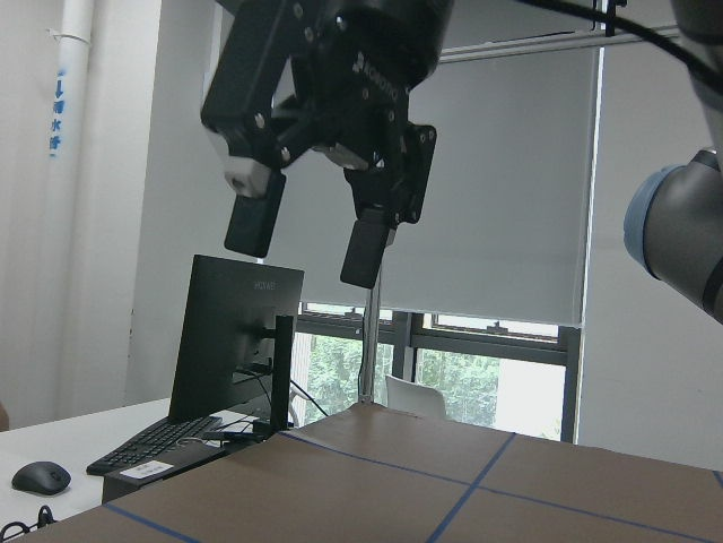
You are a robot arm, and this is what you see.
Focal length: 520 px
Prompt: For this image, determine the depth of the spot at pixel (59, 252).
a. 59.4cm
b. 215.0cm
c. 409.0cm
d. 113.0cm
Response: b

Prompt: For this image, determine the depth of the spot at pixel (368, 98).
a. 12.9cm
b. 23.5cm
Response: b

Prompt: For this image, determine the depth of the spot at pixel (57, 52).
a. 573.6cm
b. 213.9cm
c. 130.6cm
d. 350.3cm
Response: b

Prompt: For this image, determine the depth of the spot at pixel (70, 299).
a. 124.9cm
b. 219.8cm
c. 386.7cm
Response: b

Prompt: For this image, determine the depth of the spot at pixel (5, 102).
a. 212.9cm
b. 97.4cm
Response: a

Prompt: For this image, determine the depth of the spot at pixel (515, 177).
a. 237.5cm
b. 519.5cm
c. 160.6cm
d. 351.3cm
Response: a

